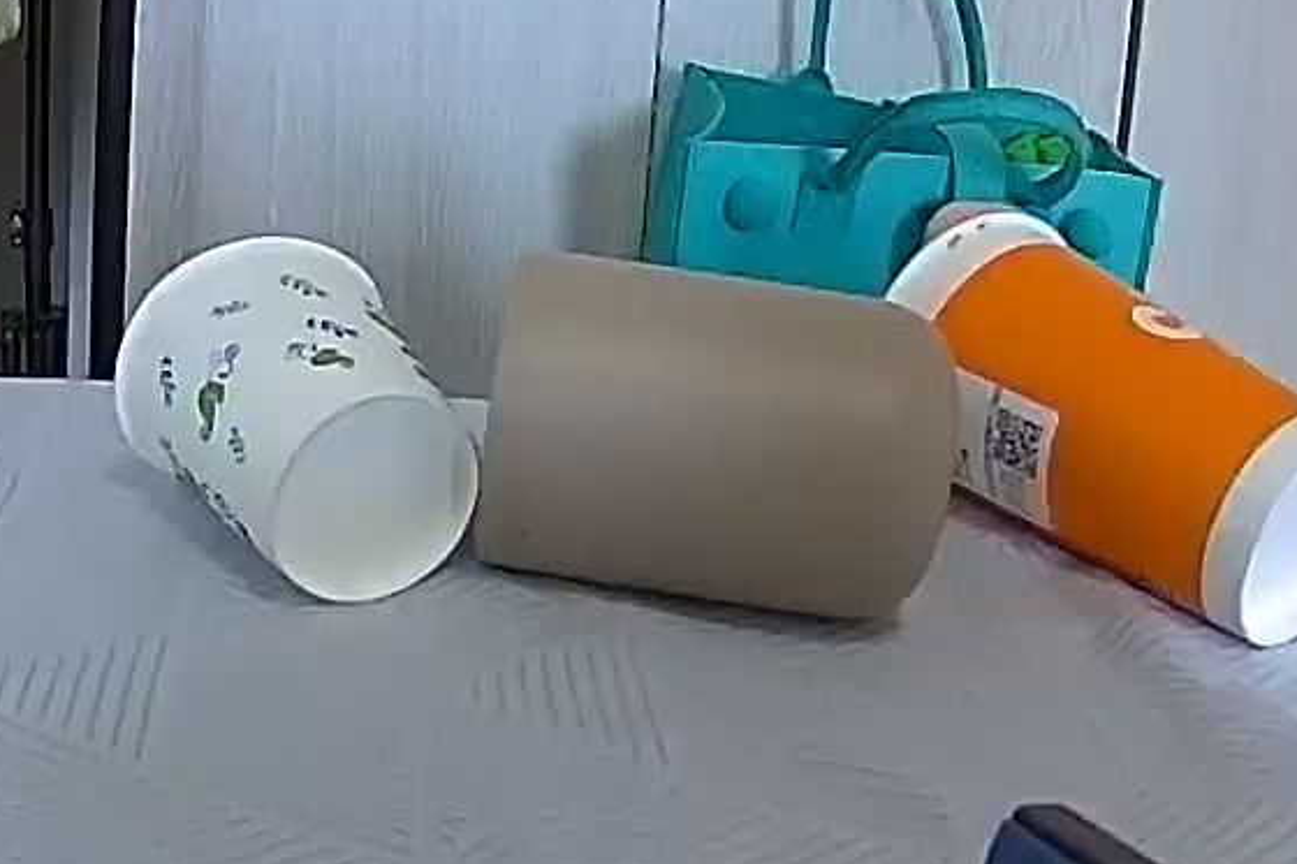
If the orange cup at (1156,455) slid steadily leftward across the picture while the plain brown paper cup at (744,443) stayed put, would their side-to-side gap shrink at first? yes
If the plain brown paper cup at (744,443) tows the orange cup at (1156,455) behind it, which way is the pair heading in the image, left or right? left
